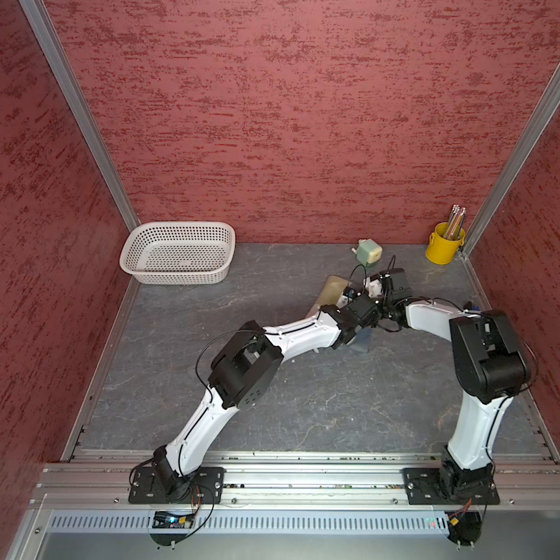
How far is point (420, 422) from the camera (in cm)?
85.3
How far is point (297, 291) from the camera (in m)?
1.112
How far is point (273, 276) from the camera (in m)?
1.153
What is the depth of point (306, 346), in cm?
64.2
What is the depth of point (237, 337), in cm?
58.4
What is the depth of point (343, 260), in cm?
119.9
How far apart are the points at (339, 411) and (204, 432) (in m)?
0.389
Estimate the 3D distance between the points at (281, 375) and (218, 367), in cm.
37.1
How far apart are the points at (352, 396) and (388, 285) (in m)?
0.309
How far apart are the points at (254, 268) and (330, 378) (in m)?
0.457
